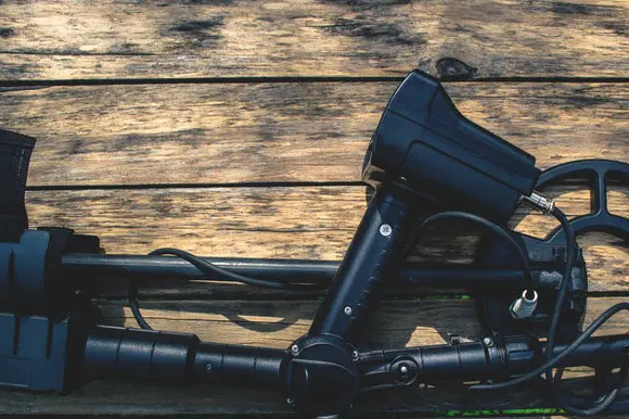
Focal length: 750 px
Find the distance between the black padded strap at (7, 174) and the camera. Use a full sentence. Answer: By my estimate, the black padded strap at (7, 174) is 0.729 metres from the camera.
Find the distance between the black plastic housing at (446, 153) and the camera. Use a full sentence. Answer: By my estimate, the black plastic housing at (446, 153) is 0.707 metres from the camera.
Find the distance between the spot at (465, 90) and the camera. Use a full sentence. Answer: By my estimate, the spot at (465, 90) is 0.852 metres from the camera.
